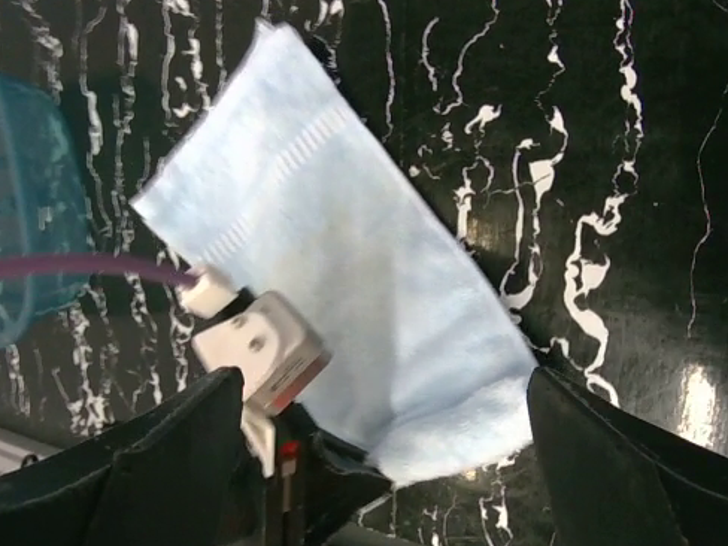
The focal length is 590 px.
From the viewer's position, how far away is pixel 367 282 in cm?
38.0

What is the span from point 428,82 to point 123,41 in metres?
0.279

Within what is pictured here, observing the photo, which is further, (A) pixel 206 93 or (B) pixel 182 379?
(B) pixel 182 379

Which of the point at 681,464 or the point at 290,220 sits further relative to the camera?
the point at 290,220

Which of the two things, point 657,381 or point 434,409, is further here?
point 434,409

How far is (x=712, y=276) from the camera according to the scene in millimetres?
286

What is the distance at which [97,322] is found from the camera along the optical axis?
55.6 cm

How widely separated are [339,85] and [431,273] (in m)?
0.138

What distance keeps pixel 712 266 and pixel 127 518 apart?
0.294 metres

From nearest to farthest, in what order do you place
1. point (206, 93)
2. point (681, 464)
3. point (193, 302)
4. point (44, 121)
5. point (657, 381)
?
point (681, 464) < point (193, 302) < point (657, 381) < point (206, 93) < point (44, 121)

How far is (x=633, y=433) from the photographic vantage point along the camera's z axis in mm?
95

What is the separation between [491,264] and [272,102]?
0.600 ft

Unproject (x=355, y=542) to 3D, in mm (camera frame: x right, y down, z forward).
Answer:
(-6, 204, 431)

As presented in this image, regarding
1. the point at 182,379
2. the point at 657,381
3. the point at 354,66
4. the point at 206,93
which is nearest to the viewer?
the point at 657,381

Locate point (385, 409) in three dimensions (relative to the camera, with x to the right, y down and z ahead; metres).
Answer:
(0.014, 0.090, 0.380)

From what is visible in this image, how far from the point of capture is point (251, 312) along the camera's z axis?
10.11 inches

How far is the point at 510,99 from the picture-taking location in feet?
1.082

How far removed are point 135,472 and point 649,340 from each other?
11.33 inches

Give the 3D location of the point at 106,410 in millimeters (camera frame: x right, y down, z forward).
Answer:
(-248, 134, 567)

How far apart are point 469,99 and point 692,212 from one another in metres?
0.138

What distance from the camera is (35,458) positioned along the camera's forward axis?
644mm

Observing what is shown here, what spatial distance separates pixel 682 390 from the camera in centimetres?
29.9

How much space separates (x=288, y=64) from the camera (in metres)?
0.390
